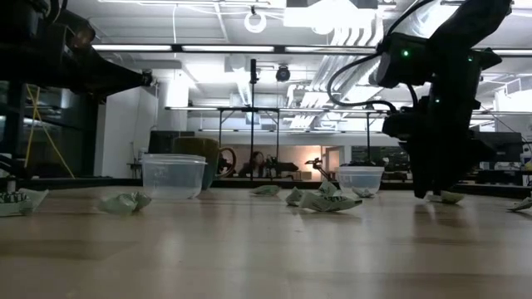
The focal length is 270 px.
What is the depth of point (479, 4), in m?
0.357
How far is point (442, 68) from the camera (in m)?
0.378
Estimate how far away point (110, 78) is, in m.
0.401
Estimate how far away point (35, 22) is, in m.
0.404
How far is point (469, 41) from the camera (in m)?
0.370
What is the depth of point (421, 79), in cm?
37.7
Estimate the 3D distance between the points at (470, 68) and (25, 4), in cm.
62.4
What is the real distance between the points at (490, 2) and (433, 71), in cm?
11.8
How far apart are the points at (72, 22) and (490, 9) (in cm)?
57.4
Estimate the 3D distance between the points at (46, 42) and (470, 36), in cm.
54.1
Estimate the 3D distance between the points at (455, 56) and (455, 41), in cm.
3.3
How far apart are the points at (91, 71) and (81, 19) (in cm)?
8.4
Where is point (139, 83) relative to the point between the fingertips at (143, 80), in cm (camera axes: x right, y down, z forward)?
-1.0, 0.3, 0.8
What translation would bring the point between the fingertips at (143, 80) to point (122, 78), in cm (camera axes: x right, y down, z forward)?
-1.9, 0.5, -2.8
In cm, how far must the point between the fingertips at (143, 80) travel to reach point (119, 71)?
3.8
